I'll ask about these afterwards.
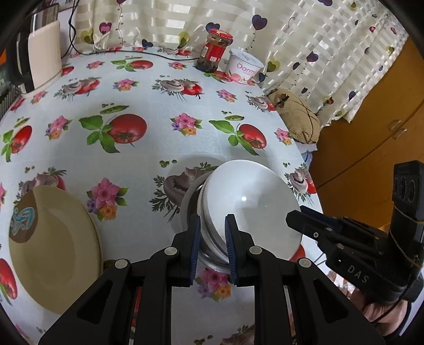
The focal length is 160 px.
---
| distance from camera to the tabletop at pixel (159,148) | 234mm |
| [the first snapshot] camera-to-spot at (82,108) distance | 213mm |
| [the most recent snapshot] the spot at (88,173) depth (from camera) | 177mm |
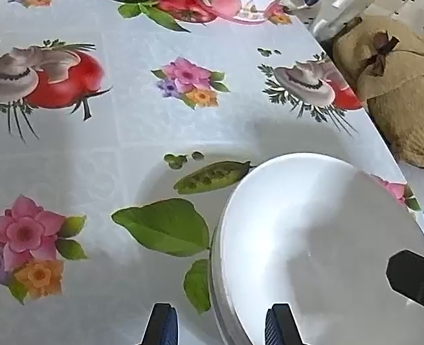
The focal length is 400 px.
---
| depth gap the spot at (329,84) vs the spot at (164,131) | 95mm |
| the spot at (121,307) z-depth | 178mm |
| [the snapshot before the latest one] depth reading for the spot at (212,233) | 130mm |
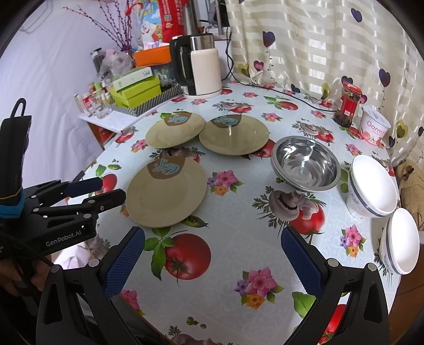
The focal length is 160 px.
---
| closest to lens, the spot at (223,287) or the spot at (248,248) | the spot at (223,287) |
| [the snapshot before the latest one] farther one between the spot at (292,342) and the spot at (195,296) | the spot at (195,296) |
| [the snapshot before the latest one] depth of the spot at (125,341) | 168mm |
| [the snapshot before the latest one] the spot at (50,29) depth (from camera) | 285mm |
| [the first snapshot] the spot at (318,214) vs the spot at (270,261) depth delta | 79mm |
